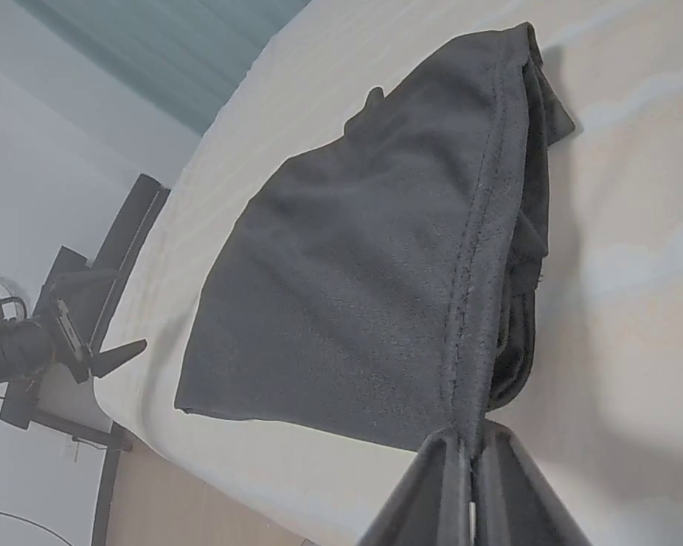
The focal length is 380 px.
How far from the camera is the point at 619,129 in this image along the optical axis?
0.376 ft

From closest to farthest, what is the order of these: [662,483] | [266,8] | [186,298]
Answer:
[662,483], [186,298], [266,8]

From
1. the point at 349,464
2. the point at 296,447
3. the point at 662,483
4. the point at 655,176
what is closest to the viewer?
the point at 662,483

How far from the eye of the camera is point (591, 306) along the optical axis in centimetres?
10.2

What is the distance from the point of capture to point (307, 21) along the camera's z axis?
38.56 inches

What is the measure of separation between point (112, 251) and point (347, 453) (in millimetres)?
2603

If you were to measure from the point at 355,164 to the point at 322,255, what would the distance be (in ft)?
0.215

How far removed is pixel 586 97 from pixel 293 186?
0.207 m

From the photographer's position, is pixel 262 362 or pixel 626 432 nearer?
pixel 626 432

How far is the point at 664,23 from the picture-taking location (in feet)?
0.359

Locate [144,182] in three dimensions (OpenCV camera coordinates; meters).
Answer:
(-1.307, -0.551, 2.447)

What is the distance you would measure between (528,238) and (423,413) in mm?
72

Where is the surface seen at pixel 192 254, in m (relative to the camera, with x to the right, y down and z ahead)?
(-0.223, -0.024, 0.577)

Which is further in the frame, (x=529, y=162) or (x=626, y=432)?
(x=529, y=162)

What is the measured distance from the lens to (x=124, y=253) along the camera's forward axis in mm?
2363

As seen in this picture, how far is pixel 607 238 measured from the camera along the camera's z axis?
0.105 m

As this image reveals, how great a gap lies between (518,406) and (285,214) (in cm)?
20.6

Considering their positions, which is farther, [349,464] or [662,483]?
[349,464]

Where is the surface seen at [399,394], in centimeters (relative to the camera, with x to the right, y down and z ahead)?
(2.0, 4.5, 13.9)

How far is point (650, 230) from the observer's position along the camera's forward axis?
3.65 inches

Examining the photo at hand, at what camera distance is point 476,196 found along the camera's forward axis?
136mm

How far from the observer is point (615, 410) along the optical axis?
8.5 centimetres

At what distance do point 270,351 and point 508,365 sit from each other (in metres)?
0.141
